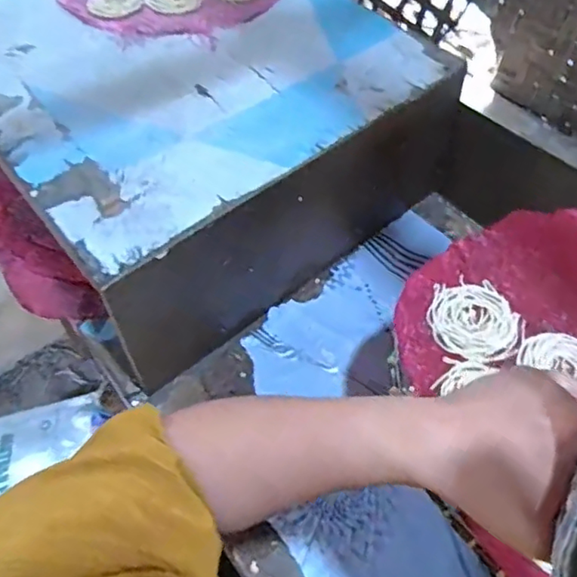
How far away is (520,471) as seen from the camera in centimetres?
28.8

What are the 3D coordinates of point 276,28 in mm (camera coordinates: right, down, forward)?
(-16, -363, 750)

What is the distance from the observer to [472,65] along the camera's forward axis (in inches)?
37.60

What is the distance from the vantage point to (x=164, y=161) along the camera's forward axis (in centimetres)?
59.9

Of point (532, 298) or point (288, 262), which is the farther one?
point (288, 262)

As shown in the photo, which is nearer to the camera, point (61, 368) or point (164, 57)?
point (164, 57)

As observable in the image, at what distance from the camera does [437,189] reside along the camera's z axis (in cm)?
86.6

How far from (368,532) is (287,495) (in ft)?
1.045

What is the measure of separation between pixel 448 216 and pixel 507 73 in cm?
24.9

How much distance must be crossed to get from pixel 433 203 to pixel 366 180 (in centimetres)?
16.6

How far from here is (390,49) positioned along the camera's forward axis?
2.318 feet

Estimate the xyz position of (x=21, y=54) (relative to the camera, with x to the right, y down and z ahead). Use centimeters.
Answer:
(-33.9, -29.8, 69.4)

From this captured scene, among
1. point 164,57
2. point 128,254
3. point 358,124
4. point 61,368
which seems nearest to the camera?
point 128,254

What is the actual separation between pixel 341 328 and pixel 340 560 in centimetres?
26.1

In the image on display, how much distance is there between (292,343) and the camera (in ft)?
2.434

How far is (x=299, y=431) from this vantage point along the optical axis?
354 mm

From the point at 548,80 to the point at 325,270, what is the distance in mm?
443

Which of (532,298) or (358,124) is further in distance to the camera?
(358,124)

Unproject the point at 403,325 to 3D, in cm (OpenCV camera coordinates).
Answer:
(10.3, 3.0, 51.5)

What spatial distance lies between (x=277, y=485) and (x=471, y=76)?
848 millimetres

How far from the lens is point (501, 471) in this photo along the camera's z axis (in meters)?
0.294

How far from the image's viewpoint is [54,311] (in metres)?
0.781

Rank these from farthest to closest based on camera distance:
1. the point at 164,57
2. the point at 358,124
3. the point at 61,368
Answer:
the point at 61,368
the point at 164,57
the point at 358,124
